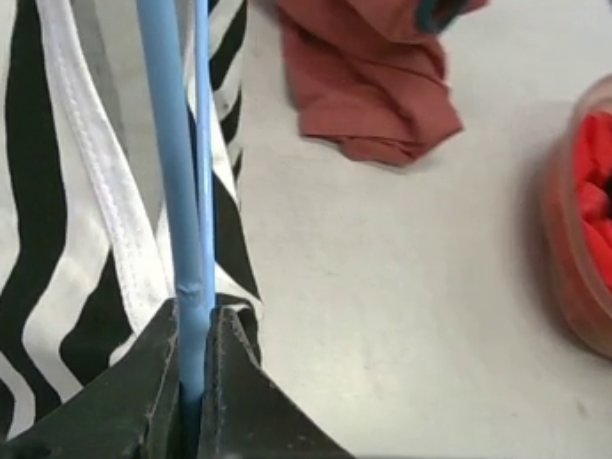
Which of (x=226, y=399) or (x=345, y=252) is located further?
(x=345, y=252)

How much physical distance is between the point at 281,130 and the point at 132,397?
0.61m

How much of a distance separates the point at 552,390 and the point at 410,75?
336 mm

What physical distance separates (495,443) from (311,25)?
1.424 ft

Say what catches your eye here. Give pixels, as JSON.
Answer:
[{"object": "blue wire", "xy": [164, 73]}]

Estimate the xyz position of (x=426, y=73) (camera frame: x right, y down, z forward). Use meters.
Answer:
(0.117, -0.153, 0.706)

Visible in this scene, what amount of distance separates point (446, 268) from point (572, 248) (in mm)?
115

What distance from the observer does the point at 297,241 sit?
63.5 centimetres

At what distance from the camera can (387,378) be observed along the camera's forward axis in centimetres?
61.5

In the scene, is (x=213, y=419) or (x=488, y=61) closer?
(x=213, y=419)

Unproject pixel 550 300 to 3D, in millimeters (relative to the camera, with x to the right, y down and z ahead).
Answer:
(251, 74, 753)

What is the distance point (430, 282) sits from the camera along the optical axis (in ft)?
2.25

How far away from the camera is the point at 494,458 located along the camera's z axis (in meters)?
0.63

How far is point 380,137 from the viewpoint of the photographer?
693mm

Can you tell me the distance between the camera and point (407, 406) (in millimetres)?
613

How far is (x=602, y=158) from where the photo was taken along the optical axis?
0.76 meters

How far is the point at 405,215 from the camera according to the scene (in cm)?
71.1

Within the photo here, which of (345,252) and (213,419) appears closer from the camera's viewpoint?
(213,419)
